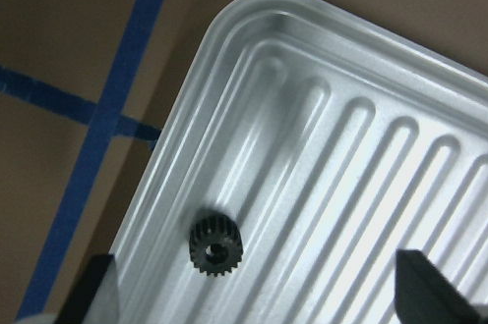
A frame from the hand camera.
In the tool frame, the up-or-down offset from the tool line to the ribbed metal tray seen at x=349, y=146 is 3.7 centimeters up.
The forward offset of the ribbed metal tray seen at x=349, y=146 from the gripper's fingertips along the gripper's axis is 2.6 centimeters.
